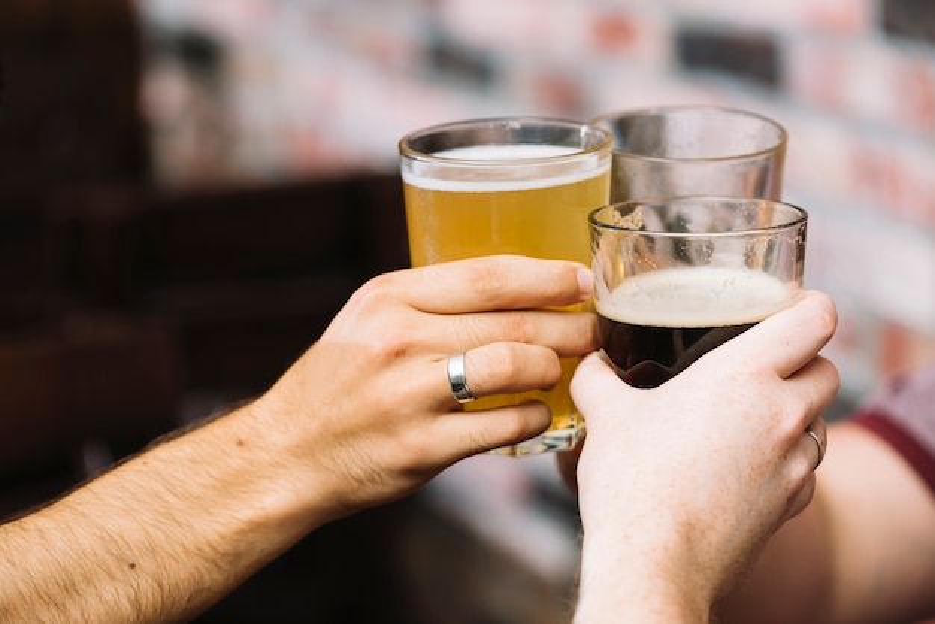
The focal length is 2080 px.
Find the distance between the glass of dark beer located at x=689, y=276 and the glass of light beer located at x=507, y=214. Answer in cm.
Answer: 7.7
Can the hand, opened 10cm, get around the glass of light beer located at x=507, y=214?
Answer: Yes.
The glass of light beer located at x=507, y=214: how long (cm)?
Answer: 13.5
